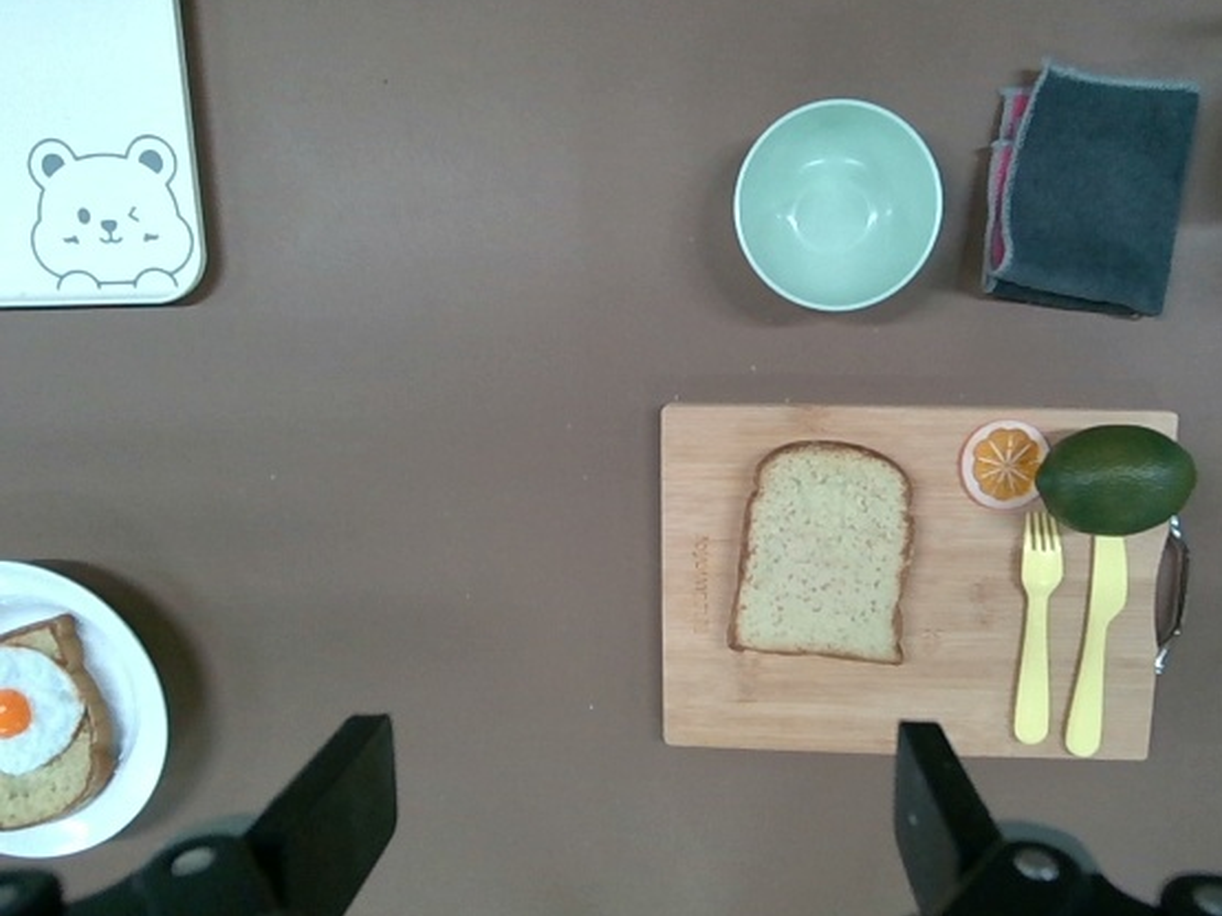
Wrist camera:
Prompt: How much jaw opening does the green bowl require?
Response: It measures about 0.12 m.

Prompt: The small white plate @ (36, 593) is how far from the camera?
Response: Looks like 0.59 m.

